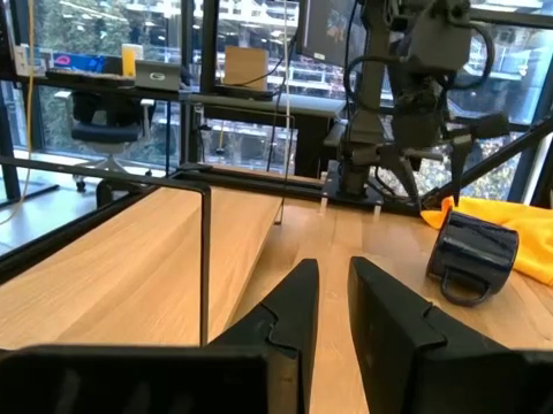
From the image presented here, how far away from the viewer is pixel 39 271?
35.6 centimetres

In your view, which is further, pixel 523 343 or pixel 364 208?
pixel 364 208

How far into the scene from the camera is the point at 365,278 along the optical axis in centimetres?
8.8

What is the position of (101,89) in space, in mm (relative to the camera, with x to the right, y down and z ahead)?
(-935, -635, 2066)

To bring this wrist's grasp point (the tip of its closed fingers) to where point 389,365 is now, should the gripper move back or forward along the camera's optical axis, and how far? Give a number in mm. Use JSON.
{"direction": "back", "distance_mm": 39}

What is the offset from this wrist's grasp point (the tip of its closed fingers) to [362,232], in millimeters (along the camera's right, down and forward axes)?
(132, 25, 529)

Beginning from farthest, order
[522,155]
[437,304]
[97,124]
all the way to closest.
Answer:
[97,124] > [522,155] > [437,304]

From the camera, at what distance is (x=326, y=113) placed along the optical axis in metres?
1.101

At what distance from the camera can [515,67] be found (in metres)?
3.115

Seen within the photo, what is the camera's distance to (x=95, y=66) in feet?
7.603

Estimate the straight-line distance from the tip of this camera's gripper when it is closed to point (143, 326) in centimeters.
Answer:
23.6

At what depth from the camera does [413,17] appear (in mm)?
449

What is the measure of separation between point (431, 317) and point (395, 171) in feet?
1.469

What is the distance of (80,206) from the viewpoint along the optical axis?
2.832 meters

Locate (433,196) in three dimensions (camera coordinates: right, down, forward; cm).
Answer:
(31.3, -2.2, 72.2)

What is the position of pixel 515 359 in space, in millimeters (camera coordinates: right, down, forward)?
(24, 15, 35)

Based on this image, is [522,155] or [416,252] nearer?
[416,252]

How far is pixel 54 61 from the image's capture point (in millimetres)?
2240

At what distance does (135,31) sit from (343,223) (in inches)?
119.94

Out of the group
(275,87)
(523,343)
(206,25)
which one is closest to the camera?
(523,343)

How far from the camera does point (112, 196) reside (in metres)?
0.679

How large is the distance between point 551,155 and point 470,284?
1.199ft

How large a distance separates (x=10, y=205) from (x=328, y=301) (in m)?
2.966

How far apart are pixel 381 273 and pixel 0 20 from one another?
2.497 m

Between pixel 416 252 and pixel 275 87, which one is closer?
pixel 416 252

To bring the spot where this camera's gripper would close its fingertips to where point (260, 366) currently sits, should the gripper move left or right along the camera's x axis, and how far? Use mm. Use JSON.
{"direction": "left", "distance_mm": 19}

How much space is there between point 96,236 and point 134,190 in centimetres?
24.0
